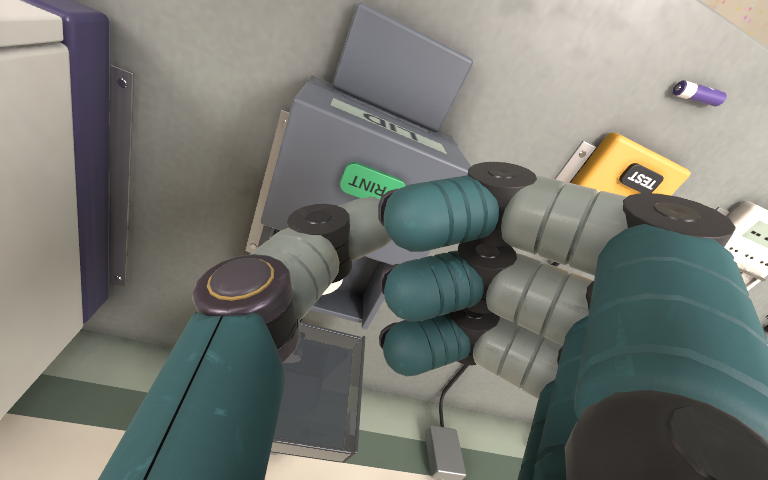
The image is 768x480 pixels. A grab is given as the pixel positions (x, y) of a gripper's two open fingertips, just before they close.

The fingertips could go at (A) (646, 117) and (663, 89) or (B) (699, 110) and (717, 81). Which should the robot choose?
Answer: B

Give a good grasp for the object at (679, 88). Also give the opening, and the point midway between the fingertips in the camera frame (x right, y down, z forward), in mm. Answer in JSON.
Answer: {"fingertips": [[683, 111], [708, 72]], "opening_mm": 37, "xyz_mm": [310, -147, 343]}

